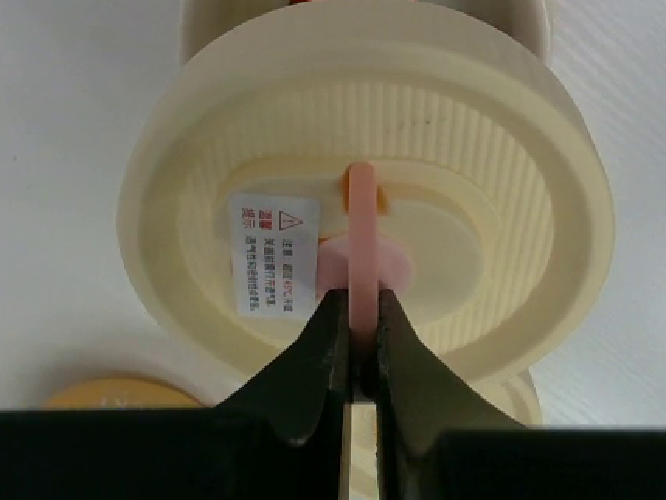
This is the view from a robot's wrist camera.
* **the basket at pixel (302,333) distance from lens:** basket not found
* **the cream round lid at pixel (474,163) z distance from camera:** 132 mm
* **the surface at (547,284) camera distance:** 152 mm
